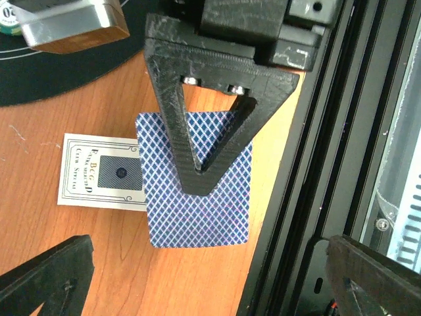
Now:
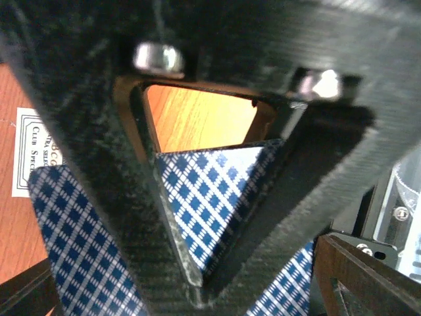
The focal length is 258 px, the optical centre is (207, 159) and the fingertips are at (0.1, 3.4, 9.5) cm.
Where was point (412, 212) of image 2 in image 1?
[392, 224]
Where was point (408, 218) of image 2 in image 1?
[389, 229]
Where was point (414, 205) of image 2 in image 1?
[394, 217]
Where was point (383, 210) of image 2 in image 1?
[367, 221]
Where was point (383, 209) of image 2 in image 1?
[366, 221]
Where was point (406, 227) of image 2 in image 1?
[388, 236]
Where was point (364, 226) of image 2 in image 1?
[351, 235]
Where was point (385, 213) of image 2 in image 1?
[368, 224]
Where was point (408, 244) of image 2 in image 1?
[390, 251]
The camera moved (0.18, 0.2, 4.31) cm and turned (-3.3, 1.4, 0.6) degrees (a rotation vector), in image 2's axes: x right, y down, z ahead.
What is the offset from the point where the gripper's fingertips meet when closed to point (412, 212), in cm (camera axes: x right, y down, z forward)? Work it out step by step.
Same point in image 1: (392, 224)
Lens distortion: small
With the camera's turn undone = (392, 224) rotated by (3.3, -1.4, -0.6) degrees = (381, 206)
Parallax in x = 381 - 412 = -31 px
Pixels from centre = 381 - 207 = 174 px
Depth = (focal length · move right - pixels from centre · move ahead) / parallax = (258 · 0.18 - 174 · 4.31) / (-31) = (46.44 - 749.94) / (-31) = -703.5 / (-31) = 22.7 cm
Right of the camera ≈ 18.3 cm
Down from the camera ≈ 4.8 cm
Offset = (right, down, depth) - fingertips = (18.3, 4.8, 22.7) - (0.1, 3.4, 9.5) = (18.2, 1.4, 13.2) cm
Between the fingers? no
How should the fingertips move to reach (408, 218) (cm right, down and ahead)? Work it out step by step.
Same point in image 1: (389, 229)
Lens distortion: small
With the camera's turn undone = (389, 229) rotated by (3.3, -1.4, -0.6) degrees = (378, 210)
Parallax in x = 378 - 408 = -30 px
Pixels from centre = 378 - 207 = 171 px
Depth = (focal length · move right - pixels from centre · move ahead) / parallax = (258 · 0.18 - 171 · 4.31) / (-30) = (46.44 - 737.01) / (-30) = -690.57 / (-30) = 23.0 cm
Right of the camera ≈ 18.2 cm
Down from the camera ≈ 5.4 cm
Offset = (right, down, depth) - fingertips = (18.2, 5.4, 23.0) - (0.1, 3.4, 9.5) = (18.1, 2.0, 13.5) cm
Between the fingers? no
